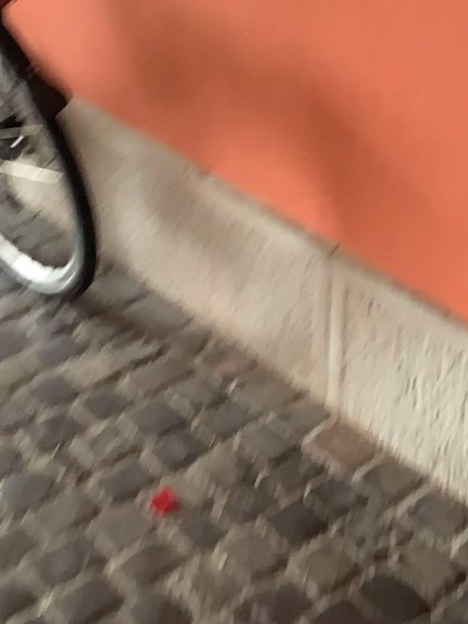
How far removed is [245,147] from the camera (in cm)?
216

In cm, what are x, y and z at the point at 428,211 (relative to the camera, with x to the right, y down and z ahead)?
(29, -15, 188)

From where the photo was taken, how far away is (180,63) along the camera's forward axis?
2221mm

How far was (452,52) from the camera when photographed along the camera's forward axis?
5.64ft

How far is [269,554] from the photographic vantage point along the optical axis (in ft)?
6.57

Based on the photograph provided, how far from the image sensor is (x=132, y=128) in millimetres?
2409

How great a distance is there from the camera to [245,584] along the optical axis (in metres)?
1.95

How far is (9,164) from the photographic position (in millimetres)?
2342

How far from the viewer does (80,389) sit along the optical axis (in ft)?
7.75

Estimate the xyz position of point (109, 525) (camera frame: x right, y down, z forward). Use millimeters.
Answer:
(-200, 340, 2064)

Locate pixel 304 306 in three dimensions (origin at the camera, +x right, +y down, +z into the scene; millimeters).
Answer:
(122, -10, 2187)

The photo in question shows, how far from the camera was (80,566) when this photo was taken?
1989 millimetres
